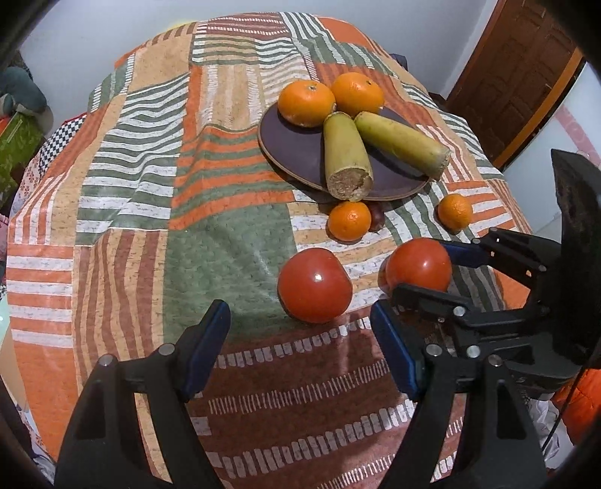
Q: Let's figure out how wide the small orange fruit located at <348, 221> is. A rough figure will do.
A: ~33 millimeters
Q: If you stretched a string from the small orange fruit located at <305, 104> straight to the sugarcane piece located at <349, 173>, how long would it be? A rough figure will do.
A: ~115 millimeters
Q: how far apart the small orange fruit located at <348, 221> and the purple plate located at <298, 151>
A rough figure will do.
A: ~94 millimeters
